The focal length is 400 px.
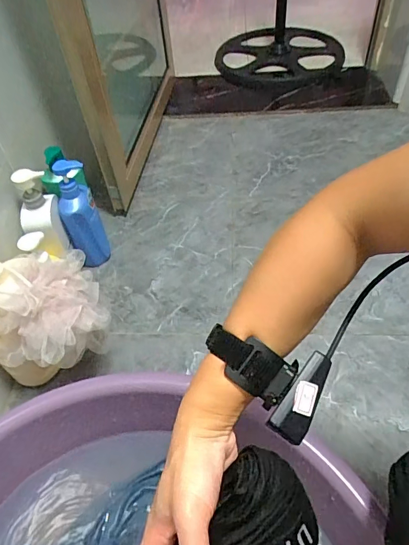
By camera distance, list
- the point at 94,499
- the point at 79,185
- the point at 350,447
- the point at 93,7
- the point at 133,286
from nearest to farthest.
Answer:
the point at 94,499
the point at 350,447
the point at 79,185
the point at 133,286
the point at 93,7

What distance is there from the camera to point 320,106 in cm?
128.3

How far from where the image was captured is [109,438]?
21.63 inches

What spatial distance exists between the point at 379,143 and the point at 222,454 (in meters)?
1.06

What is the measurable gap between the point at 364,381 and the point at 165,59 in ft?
4.67

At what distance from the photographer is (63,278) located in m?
0.61

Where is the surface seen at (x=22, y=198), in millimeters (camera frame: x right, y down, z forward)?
(-339, -138, 747)

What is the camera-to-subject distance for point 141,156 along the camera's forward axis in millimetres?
1183

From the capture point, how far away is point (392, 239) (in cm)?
29.3

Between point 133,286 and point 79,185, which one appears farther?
point 133,286

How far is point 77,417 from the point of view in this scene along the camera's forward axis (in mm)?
519

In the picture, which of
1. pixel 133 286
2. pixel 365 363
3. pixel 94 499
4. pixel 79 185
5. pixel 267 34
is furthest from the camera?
pixel 267 34

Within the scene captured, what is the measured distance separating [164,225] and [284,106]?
59.3 cm

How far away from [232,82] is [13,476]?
1.38 metres

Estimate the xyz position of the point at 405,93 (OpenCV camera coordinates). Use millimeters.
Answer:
(552, -492, 1104)

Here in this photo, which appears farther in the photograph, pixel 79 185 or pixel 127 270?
pixel 127 270

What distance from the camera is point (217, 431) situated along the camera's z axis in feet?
0.96

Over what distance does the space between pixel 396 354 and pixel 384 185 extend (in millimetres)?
533

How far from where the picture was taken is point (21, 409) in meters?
0.49

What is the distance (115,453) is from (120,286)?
1.312 feet

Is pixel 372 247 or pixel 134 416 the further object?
pixel 134 416

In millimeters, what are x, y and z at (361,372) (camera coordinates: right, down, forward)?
(276, 175, 705)

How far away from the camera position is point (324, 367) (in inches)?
12.49
